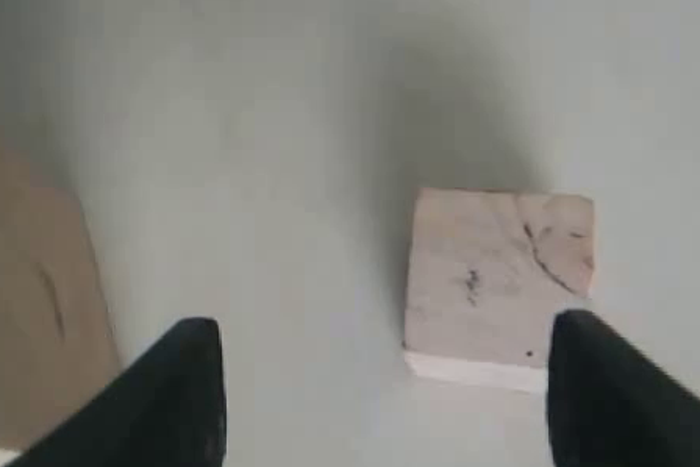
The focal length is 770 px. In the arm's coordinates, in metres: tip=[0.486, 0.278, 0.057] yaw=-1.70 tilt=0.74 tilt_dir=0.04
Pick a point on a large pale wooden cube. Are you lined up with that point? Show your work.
Large pale wooden cube: at (502, 261)
Spot straight below the gripper: (423, 408)
Gap right in the image ≈ 0.020 m
Gap up in the image ≈ 0.030 m
Image right, in the arm's axes = (cos(yaw), sin(yaw)) = (cos(-1.70), sin(-1.70)) = (-0.129, -0.992)
Image up, in the arm's axes = (-sin(yaw), cos(yaw)) = (0.992, -0.129)
Move = gap right × image right + gap up × image up = 0.020 × (-0.129, -0.992) + 0.030 × (0.992, -0.129) = (0.027, -0.024) m
Goal = tip + move = (0.486, 0.278) + (0.027, -0.024) = (0.513, 0.254) m
Distance to move = √(0.027² + (-0.024)²) = 0.036 m
Lined up (within 0.02 m)? 0.036 ≥ 0.02, so no
